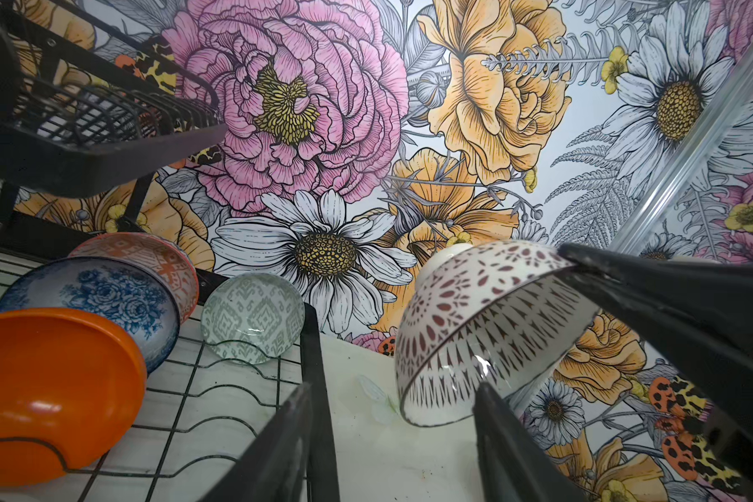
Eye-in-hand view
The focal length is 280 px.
1. Teleop check — nudging the hand 10 centimetres forward, would it still be short of the plain orange bowl @ <71, 360>?
no
2. Lateral shift needed to align the end effector with the blue-white floral bowl @ <105, 287>? Roughly is fine. Don't use digits.
left: twenty-eight centimetres
3. Forward gap along the approach axis between gripper tips and the blue-white floral bowl @ <105, 287>? Roughly is fine. Don't use digits.
sixteen centimetres
4. Does the plain orange bowl @ <71, 360> lie left or right of the jaws?
left
